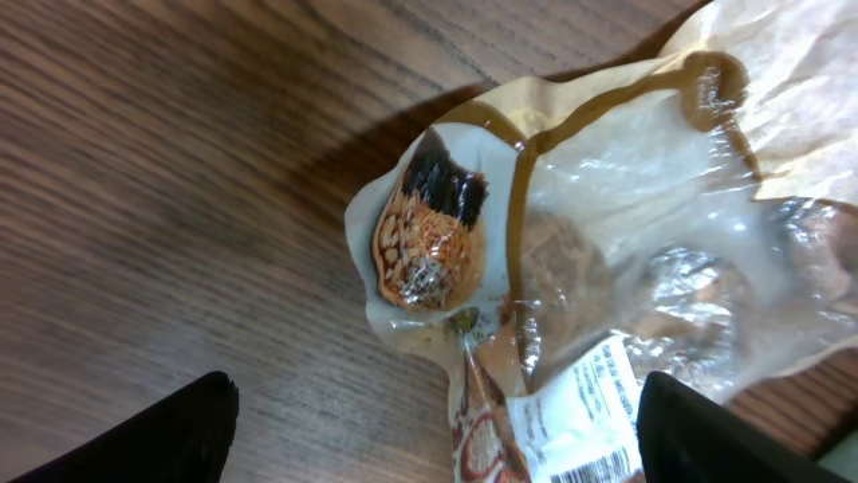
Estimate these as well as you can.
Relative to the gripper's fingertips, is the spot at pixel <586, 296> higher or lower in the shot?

Higher.

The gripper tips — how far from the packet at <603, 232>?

2.9 inches.

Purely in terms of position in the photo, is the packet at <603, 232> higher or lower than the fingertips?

Higher.

